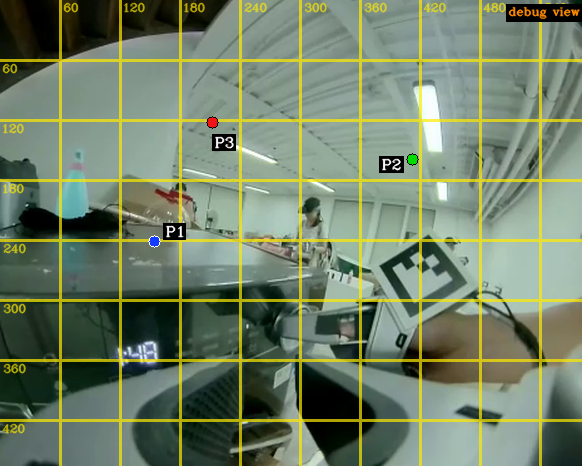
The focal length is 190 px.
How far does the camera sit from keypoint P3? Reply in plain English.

The camera is 3.1 metres from keypoint P3.

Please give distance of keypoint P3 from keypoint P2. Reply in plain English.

3.7 metres or so.

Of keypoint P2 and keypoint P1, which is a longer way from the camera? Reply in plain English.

Probably keypoint P2.

